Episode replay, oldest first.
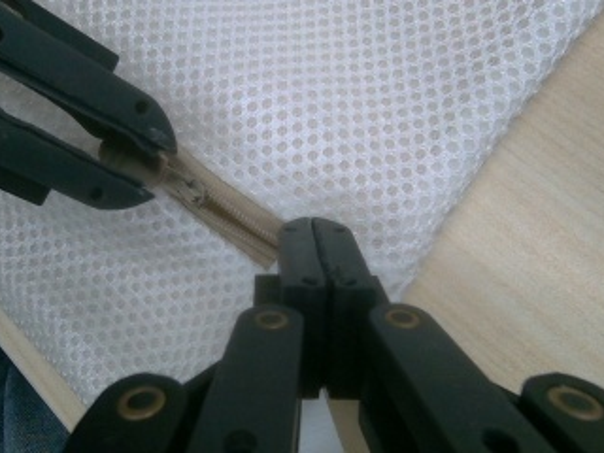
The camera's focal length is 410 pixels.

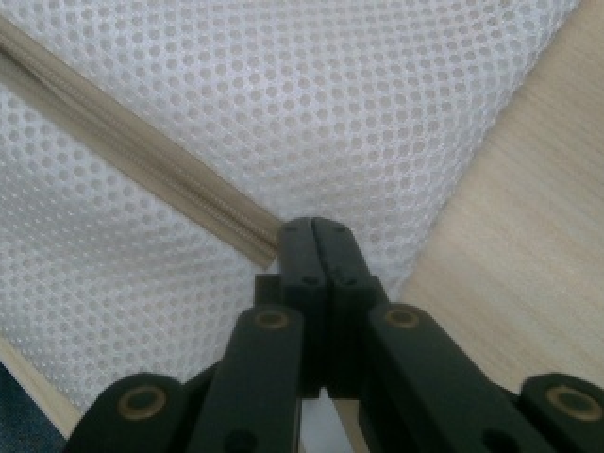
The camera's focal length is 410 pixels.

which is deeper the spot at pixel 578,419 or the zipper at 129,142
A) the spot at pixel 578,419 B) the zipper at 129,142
B
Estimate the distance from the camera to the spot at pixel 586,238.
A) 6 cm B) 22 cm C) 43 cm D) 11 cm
D
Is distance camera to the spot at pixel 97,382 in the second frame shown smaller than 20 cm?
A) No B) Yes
B
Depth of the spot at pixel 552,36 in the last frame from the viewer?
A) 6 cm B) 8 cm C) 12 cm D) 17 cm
C
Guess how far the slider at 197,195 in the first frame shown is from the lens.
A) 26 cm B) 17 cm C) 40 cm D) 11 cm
D
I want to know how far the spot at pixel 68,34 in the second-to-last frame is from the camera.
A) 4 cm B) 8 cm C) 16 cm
B
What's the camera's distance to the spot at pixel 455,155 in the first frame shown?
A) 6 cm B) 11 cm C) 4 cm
B
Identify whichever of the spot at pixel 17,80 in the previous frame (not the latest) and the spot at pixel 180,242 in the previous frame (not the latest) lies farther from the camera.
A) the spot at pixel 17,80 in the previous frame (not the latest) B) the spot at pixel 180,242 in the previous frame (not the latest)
B
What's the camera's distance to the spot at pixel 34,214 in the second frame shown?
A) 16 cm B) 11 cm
B
